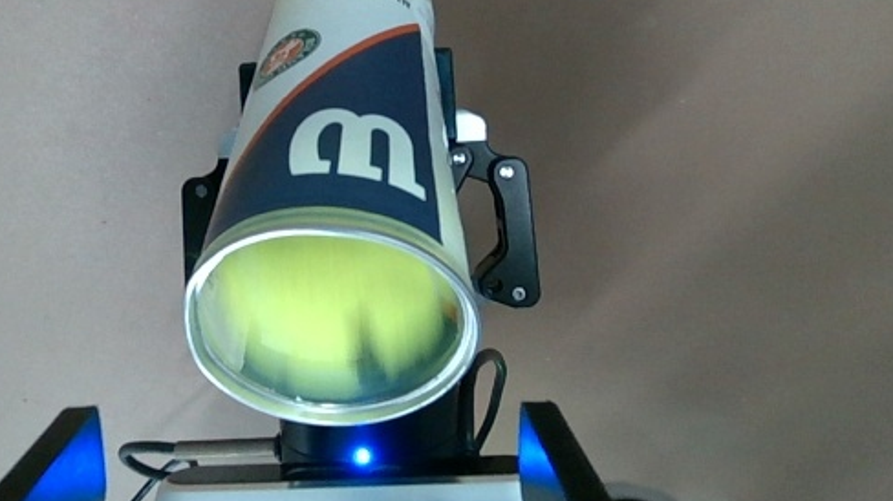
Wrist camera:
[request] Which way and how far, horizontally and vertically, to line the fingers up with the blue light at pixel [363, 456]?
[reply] Move 12 mm to the right and 34 mm down.
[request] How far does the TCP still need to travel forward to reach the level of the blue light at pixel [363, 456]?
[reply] Around 42 mm forward.
